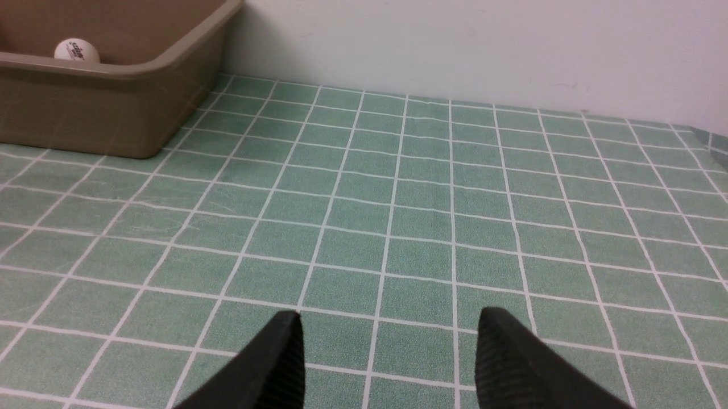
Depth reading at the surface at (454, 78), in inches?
22.8in

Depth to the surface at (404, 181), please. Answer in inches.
17.6in

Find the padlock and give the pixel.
not in view

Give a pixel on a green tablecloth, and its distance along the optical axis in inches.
(398, 216), 16.0in

